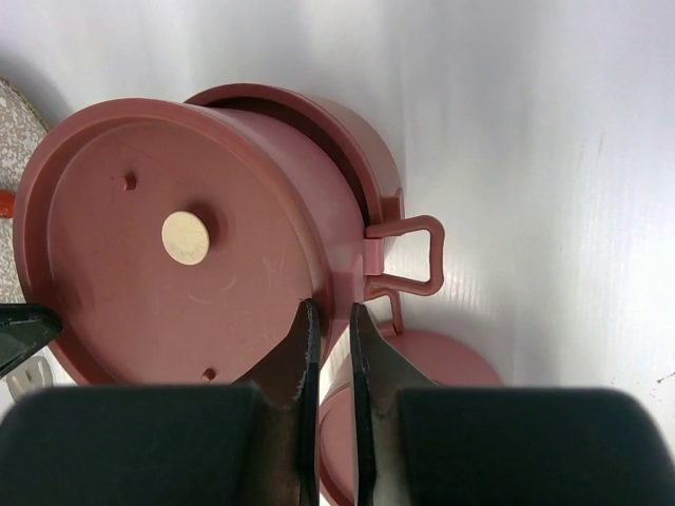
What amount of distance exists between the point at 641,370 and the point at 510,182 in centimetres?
16.1

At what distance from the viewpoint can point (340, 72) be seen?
283mm

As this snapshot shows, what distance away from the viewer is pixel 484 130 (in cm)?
26.8

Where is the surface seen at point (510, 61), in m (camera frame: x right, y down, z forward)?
(0.104, -0.121, 0.252)

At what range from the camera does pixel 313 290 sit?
0.476 feet

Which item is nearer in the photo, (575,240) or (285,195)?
(285,195)

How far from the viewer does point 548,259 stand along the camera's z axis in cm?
28.0

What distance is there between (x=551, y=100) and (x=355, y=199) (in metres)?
0.156

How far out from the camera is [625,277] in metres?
0.270

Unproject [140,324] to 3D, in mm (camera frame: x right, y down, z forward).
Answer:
(-89, 29, 181)

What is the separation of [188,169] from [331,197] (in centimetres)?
5.5

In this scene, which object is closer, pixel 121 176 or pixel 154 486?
pixel 154 486

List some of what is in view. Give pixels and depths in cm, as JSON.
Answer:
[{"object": "loop handle", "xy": [406, 253], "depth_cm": 30.8}]

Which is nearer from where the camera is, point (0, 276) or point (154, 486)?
point (154, 486)

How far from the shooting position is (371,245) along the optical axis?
7.20 inches

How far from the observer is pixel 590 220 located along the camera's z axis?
0.266 m

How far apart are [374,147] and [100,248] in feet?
0.577

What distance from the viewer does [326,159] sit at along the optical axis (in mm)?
177
